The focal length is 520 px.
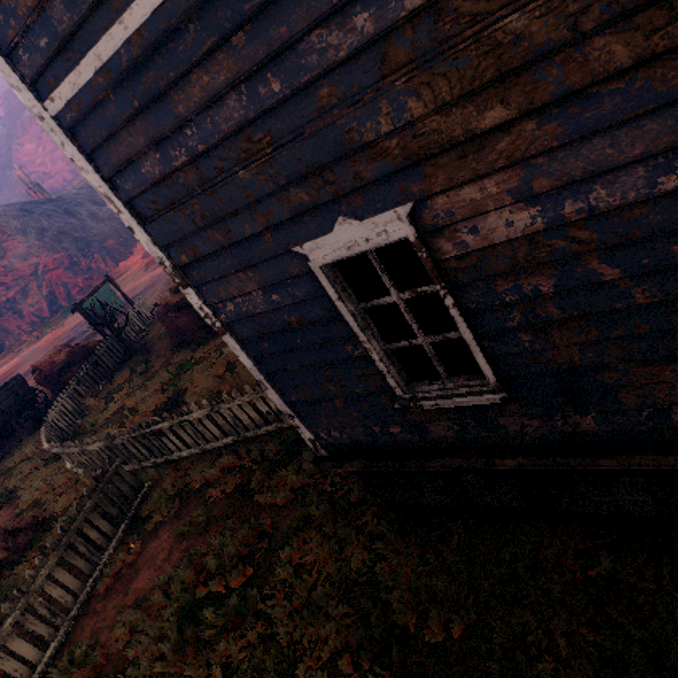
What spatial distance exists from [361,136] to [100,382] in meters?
16.8

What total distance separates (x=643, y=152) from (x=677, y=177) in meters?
0.21

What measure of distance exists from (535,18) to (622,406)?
8.18ft

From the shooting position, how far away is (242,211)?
3.90 meters

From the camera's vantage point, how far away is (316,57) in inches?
113

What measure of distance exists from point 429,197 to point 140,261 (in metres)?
40.6

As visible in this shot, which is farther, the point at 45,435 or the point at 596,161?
the point at 45,435

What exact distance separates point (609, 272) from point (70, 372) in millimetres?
18430

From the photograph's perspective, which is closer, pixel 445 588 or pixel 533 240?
pixel 533 240

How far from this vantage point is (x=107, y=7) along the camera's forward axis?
129 inches

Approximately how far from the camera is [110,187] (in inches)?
172

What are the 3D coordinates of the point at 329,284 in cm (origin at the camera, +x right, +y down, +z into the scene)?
(-6, -41, 391)

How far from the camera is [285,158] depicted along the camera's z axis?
339 centimetres

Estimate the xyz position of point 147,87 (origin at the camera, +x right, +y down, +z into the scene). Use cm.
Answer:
(-125, -166, 354)

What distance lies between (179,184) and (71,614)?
7003mm

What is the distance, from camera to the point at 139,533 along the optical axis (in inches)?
354

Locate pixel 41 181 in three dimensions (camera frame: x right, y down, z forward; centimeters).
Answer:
(-3934, -2103, 7257)

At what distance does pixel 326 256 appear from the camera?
3743mm

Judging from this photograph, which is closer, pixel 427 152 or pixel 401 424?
pixel 427 152

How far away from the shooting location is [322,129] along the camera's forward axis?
3126 mm

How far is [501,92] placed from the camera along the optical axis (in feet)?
8.33

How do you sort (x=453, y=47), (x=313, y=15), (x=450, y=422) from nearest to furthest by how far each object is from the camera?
(x=453, y=47)
(x=313, y=15)
(x=450, y=422)

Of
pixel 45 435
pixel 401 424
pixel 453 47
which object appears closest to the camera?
pixel 453 47
